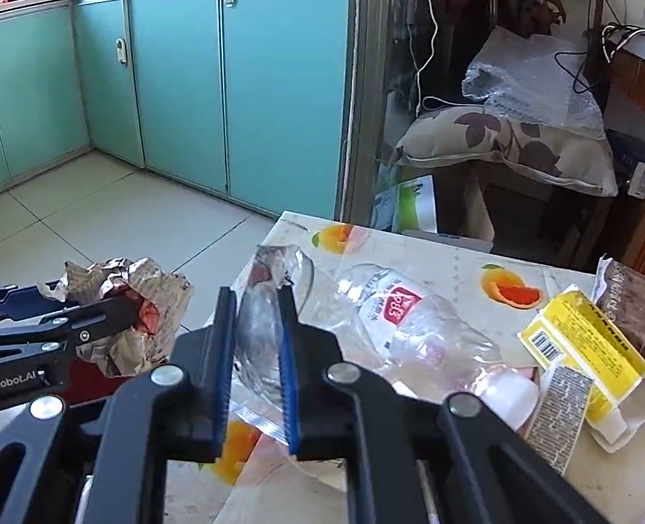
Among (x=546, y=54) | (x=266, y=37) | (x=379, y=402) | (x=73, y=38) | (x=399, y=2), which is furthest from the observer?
(x=73, y=38)

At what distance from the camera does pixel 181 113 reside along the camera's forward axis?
1.15 meters

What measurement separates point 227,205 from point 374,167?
0.72 meters

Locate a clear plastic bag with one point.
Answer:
(269, 309)

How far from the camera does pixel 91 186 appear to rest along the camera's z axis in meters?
1.32

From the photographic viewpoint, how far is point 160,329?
0.657 ft

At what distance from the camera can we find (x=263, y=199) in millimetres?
1185

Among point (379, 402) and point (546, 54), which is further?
point (546, 54)

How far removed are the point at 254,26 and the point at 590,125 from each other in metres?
0.83

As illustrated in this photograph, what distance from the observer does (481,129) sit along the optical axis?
72.0 cm

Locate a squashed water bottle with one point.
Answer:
(399, 309)

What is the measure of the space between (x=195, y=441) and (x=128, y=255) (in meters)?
1.11

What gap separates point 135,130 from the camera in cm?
130.9

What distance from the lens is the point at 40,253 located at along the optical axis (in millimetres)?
994

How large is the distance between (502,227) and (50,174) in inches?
70.15

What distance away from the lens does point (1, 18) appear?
87.5 cm

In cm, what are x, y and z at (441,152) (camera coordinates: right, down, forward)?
(25.3, -21.7, 77.4)

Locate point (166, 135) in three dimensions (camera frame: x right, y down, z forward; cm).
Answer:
(-53.3, -43.0, 123.8)

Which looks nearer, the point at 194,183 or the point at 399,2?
the point at 399,2

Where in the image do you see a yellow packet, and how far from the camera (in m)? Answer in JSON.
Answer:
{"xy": [580, 347], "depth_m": 0.270}
